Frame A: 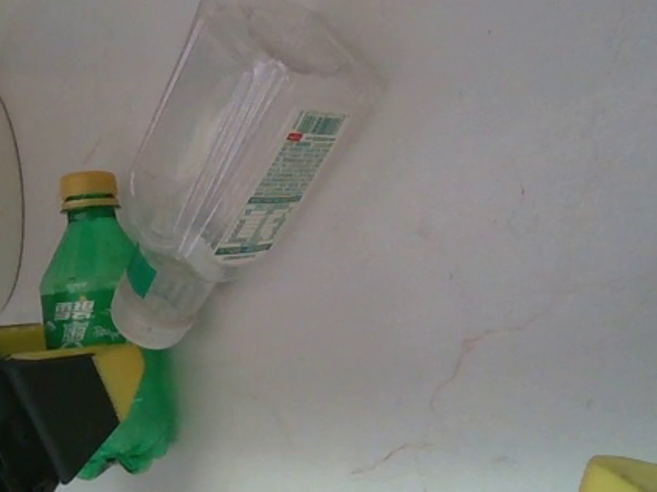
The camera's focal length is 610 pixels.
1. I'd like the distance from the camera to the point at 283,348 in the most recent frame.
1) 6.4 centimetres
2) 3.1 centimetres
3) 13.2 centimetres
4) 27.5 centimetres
4
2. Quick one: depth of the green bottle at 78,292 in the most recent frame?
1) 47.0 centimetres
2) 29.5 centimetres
2
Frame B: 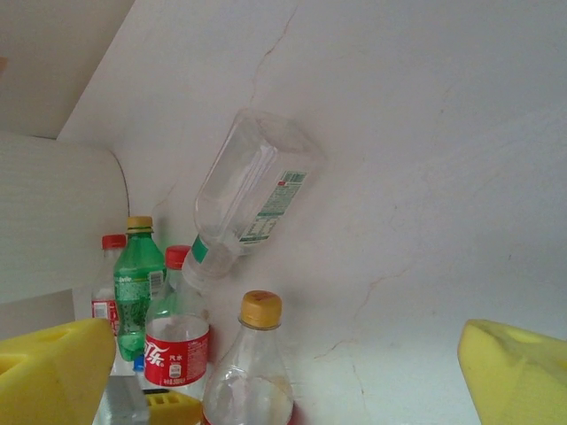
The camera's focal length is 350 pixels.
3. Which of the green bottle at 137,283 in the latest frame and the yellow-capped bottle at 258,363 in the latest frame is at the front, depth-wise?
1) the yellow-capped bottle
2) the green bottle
1
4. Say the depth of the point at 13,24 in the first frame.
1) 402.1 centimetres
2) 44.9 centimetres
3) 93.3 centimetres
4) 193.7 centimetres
2
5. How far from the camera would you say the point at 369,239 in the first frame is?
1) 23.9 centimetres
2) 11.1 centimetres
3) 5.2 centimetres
1
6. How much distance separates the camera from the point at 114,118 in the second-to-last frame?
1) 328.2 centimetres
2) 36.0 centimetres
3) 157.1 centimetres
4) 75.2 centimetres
2
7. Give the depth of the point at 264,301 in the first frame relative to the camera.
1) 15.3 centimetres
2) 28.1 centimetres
2
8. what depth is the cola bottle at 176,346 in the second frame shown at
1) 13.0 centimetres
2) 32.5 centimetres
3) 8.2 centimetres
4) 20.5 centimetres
2
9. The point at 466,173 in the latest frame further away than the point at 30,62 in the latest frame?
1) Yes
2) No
2
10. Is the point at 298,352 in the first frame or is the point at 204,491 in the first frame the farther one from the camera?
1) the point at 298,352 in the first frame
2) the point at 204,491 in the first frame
2
